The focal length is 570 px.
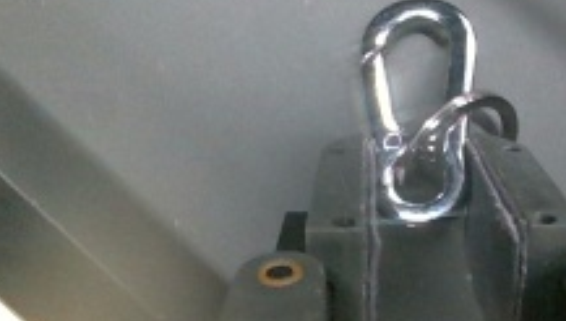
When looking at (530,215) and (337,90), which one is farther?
(337,90)

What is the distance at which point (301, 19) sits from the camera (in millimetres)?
123

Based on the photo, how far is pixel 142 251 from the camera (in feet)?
0.43

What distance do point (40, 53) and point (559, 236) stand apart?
0.368 feet

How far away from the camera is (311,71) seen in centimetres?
12.4

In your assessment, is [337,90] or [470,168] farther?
[337,90]

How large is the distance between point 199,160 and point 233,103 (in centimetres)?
1.5

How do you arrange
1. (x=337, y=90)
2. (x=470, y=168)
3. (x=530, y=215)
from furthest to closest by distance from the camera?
(x=337, y=90), (x=470, y=168), (x=530, y=215)

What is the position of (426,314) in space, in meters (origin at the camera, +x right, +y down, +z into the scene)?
(0.032, 0.034, 0.123)

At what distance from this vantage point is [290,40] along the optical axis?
0.12m

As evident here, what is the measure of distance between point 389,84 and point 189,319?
0.07m

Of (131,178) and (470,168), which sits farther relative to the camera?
(131,178)

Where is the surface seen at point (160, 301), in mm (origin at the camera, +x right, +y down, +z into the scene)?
(-26, 31, 130)

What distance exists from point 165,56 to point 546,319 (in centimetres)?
9.3

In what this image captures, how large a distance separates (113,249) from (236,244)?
0.03m

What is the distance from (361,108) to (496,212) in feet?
0.12

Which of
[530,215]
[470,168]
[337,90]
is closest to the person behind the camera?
[530,215]

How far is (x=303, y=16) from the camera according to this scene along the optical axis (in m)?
0.12

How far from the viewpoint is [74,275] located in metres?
0.13

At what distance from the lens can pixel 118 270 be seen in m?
0.13

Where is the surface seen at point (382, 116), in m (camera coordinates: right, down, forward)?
(0.018, -0.008, 0.101)

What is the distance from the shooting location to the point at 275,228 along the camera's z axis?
12.6 cm

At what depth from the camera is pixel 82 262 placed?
0.432ft
